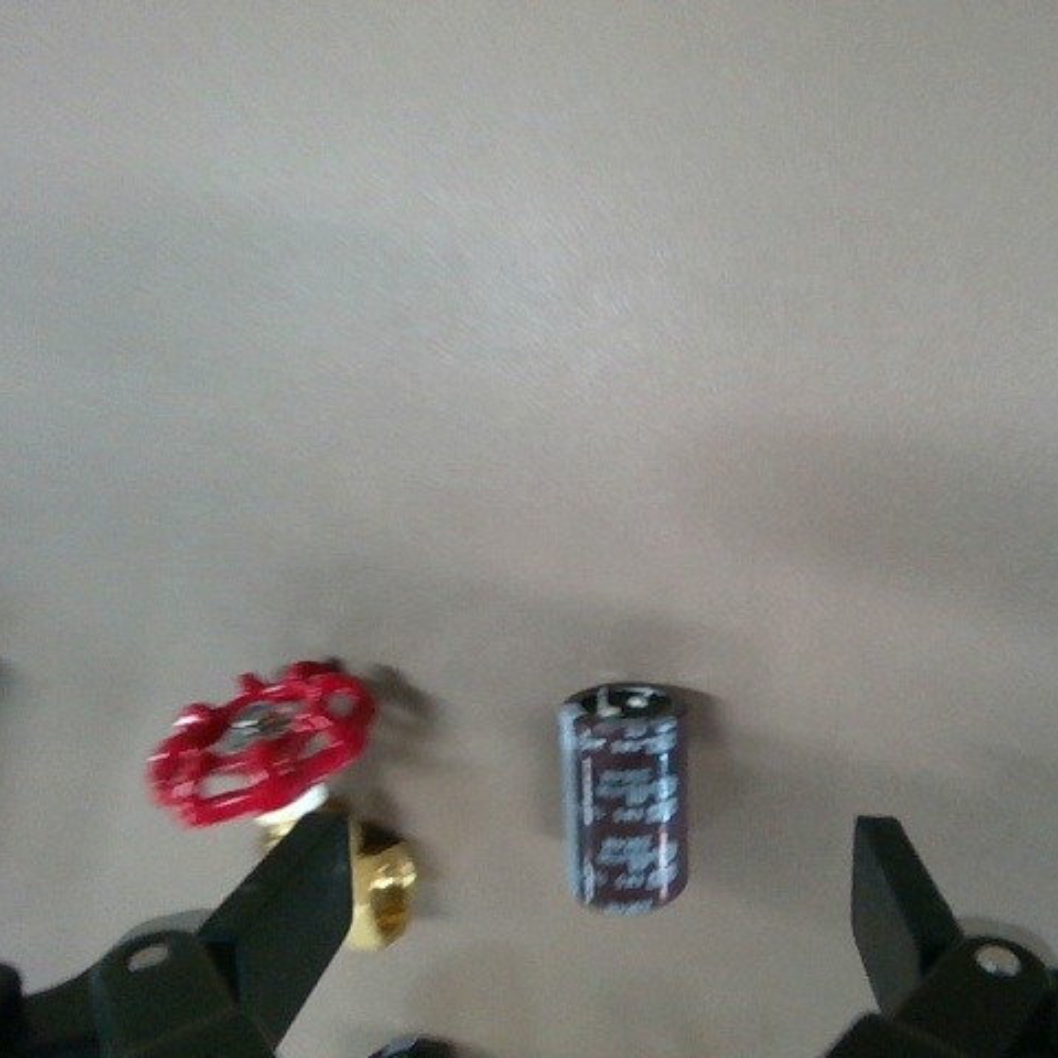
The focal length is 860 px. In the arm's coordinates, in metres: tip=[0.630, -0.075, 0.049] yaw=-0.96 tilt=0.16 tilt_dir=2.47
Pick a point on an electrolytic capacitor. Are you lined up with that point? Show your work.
Electrolytic capacitor: at (624, 799)
Going straight down, the gripper lands at: (629, 797)
Offset right in the image ≈ -0.001 m
Offset up in the image ≈ 0.000 m
Image right, in the arm's axes = (cos(yaw), sin(yaw)) = (cos(-0.96), sin(-0.96)) = (0.574, -0.819)
Image up, in the arm's axes = (-sin(yaw), cos(yaw)) = (0.819, 0.574)
Move = offset right * image right + offset up * image up = -0.001 * (0.574, -0.819) + 0.000 * (0.819, 0.574) = (-0.001, 0.001) m
Target = tip + move = (0.630, -0.075) + (-0.001, 0.001) = (0.629, -0.074) m
Distance to move = sqrt((-0.001)^2 + 0.001^2) = 0.001 m
Lined up (within 0.02 m)? 0.001 < 0.02, so yes
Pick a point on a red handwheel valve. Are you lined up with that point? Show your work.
Red handwheel valve: at (274, 761)
Going straight down, the gripper lands at: (629, 797)
Offset right in the image ≈ -0.078 m
Offset up in the image ≈ 0.011 m
Image right, in the arm's axes = (cos(yaw), sin(yaw)) = (cos(-0.96), sin(-0.96)) = (0.574, -0.819)
Image up, in the arm's axes = (-sin(yaw), cos(yaw)) = (0.819, 0.574)
Move = offset right * image right + offset up * image up = -0.078 * (0.574, -0.819) + 0.011 * (0.819, 0.574) = (-0.036, 0.070) m
Target = tip + move = (0.630, -0.075) + (-0.036, 0.070) = (0.594, -0.005) m
Distance to move = sqrt((-0.036)^2 + 0.070^2) = 0.079 m
Lined up (within 0.02 m)? 0.079 >= 0.02, so no
